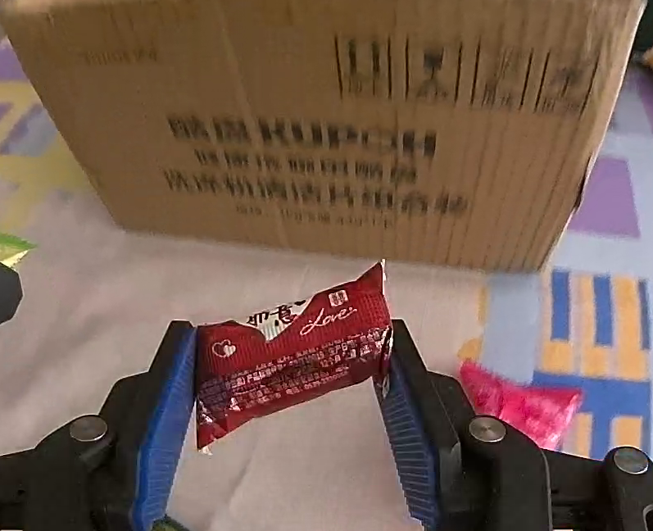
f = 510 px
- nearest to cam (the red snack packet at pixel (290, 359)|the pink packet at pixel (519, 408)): the red snack packet
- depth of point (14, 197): 304mm
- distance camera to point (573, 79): 133mm
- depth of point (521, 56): 130mm
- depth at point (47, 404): 221mm
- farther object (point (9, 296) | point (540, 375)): point (540, 375)
